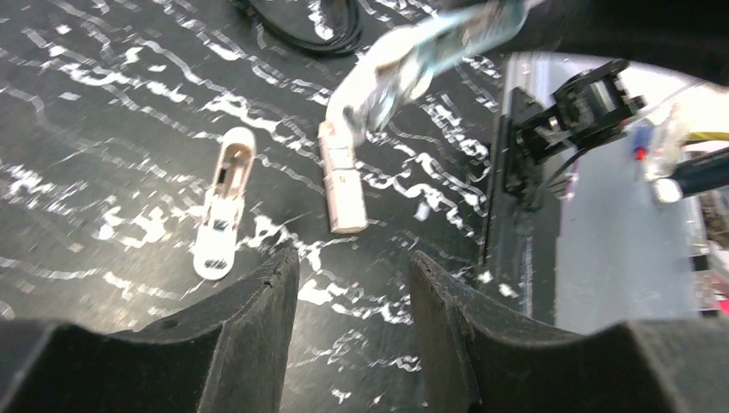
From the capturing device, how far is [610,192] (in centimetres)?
63.0

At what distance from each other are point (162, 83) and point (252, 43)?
0.331 ft

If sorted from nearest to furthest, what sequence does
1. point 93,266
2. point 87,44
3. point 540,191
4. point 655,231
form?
1. point 93,266
2. point 87,44
3. point 540,191
4. point 655,231

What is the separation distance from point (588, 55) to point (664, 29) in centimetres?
2.8

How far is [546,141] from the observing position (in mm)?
497

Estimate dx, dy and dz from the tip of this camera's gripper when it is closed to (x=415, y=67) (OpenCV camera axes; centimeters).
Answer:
(3.3, -9.3, 4.7)

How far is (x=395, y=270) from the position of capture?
14.41 inches

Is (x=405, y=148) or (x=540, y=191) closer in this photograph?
(x=405, y=148)

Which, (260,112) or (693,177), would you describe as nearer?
(260,112)

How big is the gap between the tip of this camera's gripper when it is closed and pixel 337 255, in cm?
19.3

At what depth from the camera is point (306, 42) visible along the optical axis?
0.388 metres

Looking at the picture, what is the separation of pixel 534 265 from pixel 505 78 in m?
0.298

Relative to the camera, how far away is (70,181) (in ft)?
0.846

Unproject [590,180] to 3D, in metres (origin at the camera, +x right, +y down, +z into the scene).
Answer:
(0.383, -0.049, 0.608)

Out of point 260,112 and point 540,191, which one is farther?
point 540,191

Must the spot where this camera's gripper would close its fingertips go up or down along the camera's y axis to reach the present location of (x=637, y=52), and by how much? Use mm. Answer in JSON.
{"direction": "up", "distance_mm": 85}

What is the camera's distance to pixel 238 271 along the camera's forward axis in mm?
294

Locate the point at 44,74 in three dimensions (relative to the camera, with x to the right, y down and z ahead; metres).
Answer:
(-0.231, -0.100, 0.271)

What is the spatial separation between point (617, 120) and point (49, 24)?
547 mm

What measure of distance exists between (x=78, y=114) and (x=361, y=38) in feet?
1.006

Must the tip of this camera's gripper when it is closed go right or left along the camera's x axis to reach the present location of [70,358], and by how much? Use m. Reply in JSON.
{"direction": "left", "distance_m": 0.026}

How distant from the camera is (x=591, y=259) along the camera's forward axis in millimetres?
539

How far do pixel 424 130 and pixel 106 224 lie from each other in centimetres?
33.8

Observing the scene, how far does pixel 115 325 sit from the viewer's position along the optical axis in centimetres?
24.4

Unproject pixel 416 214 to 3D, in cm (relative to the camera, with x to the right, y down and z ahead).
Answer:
(6.3, 0.5, 40.2)

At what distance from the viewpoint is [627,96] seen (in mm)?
407

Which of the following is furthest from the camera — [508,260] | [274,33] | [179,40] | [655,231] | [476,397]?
[655,231]
